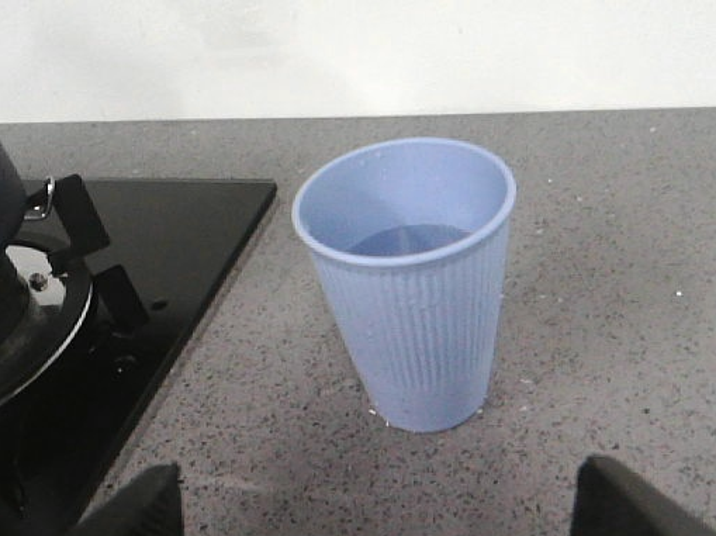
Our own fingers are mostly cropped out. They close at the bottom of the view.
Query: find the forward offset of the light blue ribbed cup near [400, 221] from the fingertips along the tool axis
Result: 17.9 centimetres forward.
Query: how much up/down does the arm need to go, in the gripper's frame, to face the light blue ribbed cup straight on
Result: Estimate: 1.1 centimetres up.
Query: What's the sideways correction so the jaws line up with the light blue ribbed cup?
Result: Close to 0.8 centimetres to the right.
